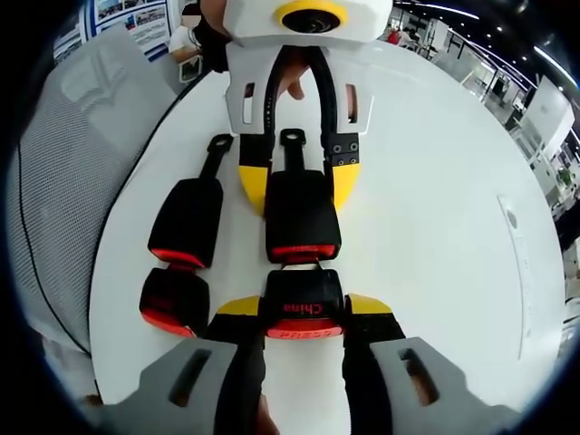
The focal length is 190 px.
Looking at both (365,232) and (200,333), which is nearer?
(200,333)

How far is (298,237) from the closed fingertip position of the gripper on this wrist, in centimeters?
4.8

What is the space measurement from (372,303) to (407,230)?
0.11m

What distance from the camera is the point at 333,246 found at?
0.409ft

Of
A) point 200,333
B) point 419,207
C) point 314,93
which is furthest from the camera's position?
point 314,93

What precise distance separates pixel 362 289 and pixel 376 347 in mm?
86

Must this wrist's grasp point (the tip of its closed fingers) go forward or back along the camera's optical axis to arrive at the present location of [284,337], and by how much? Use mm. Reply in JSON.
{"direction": "back", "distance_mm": 21}

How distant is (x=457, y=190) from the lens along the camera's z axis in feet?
0.64

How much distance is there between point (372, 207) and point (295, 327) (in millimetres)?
131

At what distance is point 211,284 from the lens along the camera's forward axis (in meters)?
0.14

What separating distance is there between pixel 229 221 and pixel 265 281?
6.1 cm

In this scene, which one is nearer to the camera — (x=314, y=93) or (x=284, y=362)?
(x=284, y=362)

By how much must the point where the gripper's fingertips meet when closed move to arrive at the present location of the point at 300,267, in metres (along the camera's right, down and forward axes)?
(-0.001, -0.026, 0.006)

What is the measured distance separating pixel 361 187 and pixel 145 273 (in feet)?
0.75

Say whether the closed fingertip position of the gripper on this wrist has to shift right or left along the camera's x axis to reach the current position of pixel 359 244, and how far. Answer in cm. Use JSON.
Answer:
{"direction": "right", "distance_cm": 5.1}

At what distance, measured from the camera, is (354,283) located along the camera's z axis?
0.14m

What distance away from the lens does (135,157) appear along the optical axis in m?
0.20

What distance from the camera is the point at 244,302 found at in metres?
0.10

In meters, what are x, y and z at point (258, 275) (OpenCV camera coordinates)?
(-0.029, 0.045, 0.142)

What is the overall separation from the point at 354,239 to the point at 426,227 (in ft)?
0.29

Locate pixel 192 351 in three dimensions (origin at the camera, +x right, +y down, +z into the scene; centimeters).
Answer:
(-3.8, 5.0, 5.1)

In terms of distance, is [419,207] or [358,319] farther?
[419,207]

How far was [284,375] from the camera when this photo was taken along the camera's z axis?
105 millimetres

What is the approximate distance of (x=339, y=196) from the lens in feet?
0.49

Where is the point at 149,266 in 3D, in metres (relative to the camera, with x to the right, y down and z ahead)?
(-0.135, 0.046, 0.136)

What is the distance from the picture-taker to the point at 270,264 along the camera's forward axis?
0.15 m

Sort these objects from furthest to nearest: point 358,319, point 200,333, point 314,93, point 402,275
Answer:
point 314,93, point 402,275, point 200,333, point 358,319
